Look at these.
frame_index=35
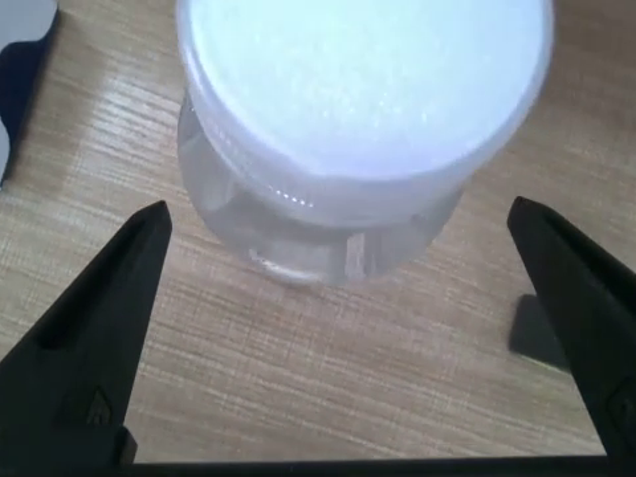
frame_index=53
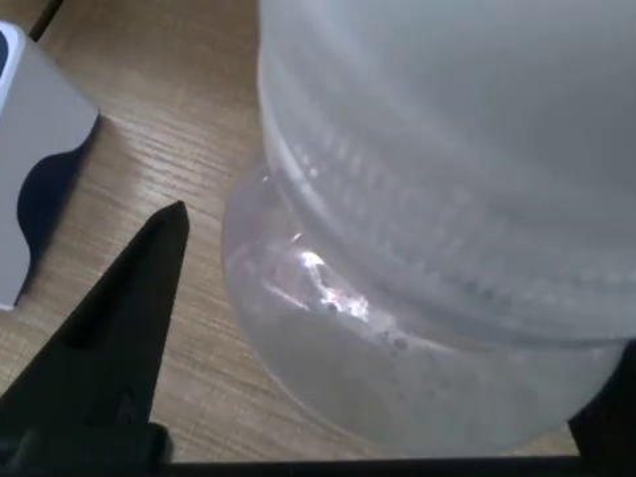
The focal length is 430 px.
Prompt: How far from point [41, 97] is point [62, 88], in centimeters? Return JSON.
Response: {"value_cm": 1.3}

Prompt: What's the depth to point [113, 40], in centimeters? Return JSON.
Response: {"value_cm": 23.8}

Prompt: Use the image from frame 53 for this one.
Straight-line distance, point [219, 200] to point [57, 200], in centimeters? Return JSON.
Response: {"value_cm": 7.5}

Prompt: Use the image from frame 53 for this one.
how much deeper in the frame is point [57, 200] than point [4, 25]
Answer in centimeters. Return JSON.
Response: {"value_cm": 4.2}

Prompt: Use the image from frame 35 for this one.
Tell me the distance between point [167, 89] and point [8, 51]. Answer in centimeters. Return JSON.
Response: {"value_cm": 7.4}

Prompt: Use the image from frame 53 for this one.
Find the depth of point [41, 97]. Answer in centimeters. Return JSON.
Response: {"value_cm": 17.2}

